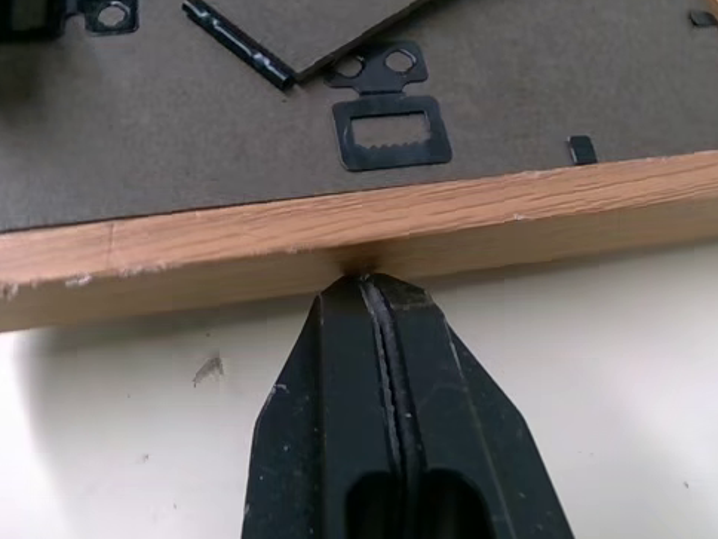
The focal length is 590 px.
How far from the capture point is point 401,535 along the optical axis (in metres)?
0.064

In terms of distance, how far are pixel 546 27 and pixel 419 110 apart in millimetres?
39

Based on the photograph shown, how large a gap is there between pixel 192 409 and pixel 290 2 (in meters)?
0.081

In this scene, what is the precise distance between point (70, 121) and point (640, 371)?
12.2 centimetres

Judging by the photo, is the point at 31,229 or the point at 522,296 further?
the point at 522,296

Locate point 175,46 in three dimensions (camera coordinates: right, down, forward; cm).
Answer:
(-3.4, -4.2, 10.5)

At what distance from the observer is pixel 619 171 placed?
0.104 meters

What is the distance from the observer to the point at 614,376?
5.01 inches

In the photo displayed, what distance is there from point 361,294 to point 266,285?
0.019 m

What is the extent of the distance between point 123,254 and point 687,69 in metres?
0.116

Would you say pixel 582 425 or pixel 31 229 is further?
pixel 582 425

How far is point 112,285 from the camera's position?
83mm

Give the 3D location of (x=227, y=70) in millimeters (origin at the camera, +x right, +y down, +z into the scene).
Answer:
(-24, -36, 104)

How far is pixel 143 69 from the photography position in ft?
0.332

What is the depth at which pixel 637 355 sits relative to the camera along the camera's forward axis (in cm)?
13.0

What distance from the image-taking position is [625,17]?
0.128 metres

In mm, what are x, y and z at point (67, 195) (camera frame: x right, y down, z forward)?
(-45, -12, 87)

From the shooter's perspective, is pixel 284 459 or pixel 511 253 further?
pixel 511 253

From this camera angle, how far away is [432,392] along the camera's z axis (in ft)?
0.218

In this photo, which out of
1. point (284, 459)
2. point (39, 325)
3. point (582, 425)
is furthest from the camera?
point (582, 425)

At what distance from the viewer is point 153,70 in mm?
101

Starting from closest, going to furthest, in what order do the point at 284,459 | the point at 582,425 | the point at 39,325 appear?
the point at 284,459
the point at 39,325
the point at 582,425

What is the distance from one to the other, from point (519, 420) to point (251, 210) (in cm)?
4.7
